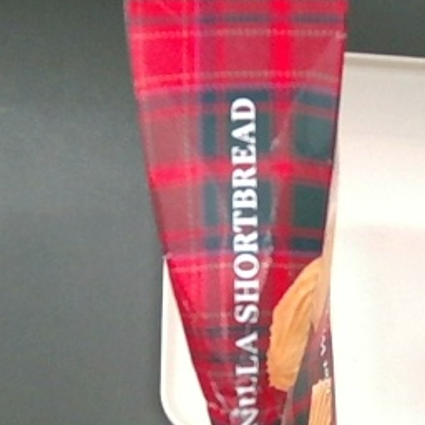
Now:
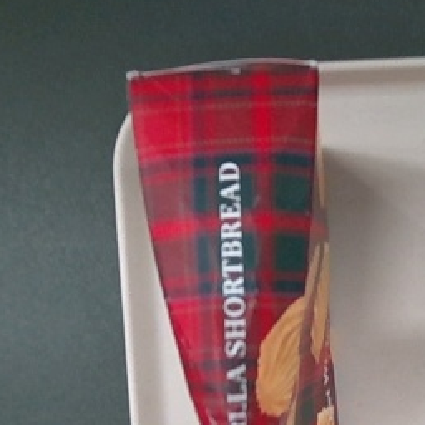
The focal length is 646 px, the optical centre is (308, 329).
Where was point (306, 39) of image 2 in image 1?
hidden
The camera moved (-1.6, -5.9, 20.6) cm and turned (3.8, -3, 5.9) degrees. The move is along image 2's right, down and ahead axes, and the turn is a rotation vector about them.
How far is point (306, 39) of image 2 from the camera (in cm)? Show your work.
Same point in image 1: hidden, so can't triangulate
Depth ≈ 23.5 cm
